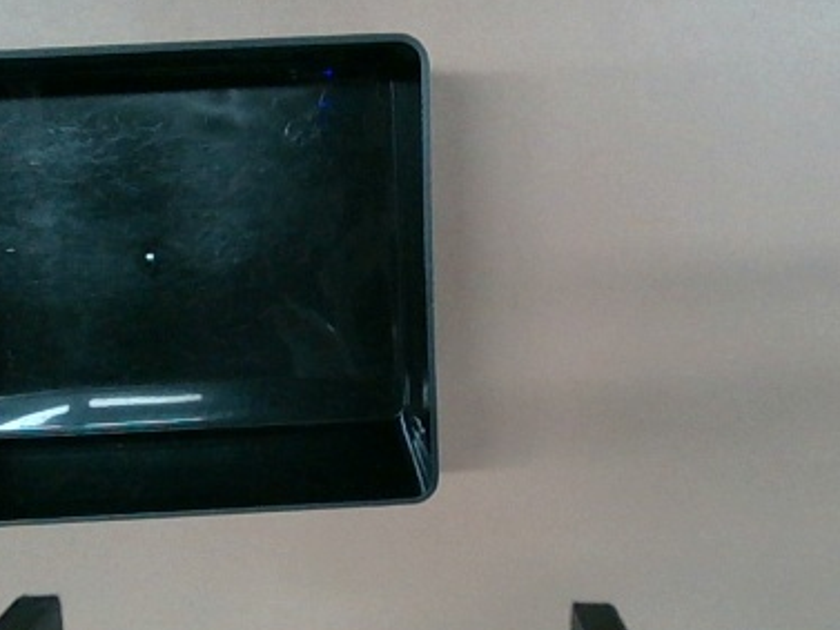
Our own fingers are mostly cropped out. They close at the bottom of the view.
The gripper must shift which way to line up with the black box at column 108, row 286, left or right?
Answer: Confirmed: left.
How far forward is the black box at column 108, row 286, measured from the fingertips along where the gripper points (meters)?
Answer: 0.374 meters more.
